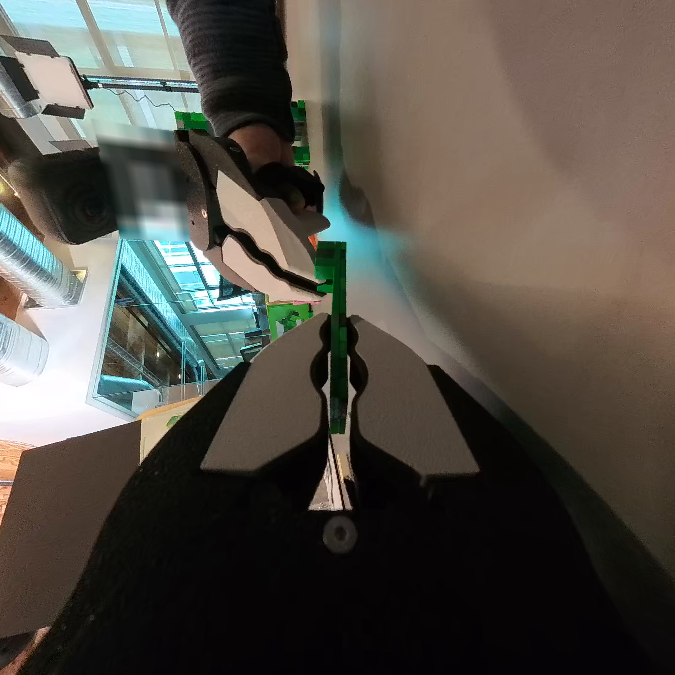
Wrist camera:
[INFO] range to the spot at (11,519): 50.7 centimetres
[INFO] the spot at (216,24) distance from viewpoint: 19.0 centimetres
[INFO] the spot at (216,24)–the spot at (37,291) distance: 364.3 centimetres
[INFO] closer to camera (the spot at (143,439) vs the spot at (46,378)): the spot at (143,439)
[INFO] lens-to-spot at (81,323) distance: 279.2 centimetres
[INFO] which nearer the spot at (37,291) or the spot at (262,407): the spot at (262,407)
[INFO] dist the spot at (81,323) to the spot at (262,407): 369.3 centimetres
[INFO] d(the spot at (11,519), the spot at (143,439)): 25.9 centimetres
